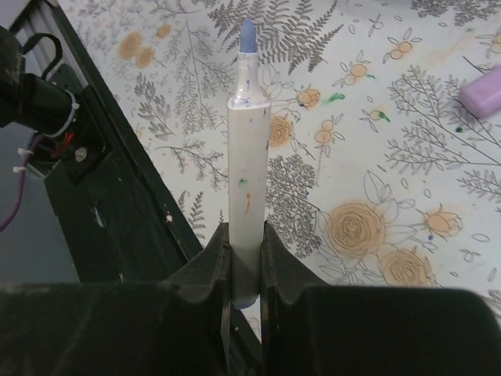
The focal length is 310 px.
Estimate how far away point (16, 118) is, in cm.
33.8
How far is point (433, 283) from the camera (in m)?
0.191
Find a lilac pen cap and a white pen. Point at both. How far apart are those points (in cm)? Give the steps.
Lilac pen cap: pixel (479, 95), depth ≈ 18.8 cm
White pen: pixel (249, 119), depth ≈ 9.1 cm
Difference across the image ≈ 14.7 cm
Depth difference = 18.8 - 9.1 = 9.7 cm
Total distance = √(difference across the image² + depth difference²) = √(14.7² + 9.7²) = 17.6 cm
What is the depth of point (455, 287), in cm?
18.5
